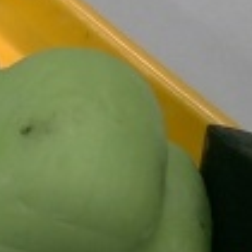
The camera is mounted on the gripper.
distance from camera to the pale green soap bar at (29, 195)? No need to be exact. ~7cm
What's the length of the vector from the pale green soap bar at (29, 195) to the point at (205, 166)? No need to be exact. ~4cm
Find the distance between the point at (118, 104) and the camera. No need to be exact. ~7cm
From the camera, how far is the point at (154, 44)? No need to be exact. ~20cm
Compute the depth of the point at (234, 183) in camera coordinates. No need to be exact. ~9cm
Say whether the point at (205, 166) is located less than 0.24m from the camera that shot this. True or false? True
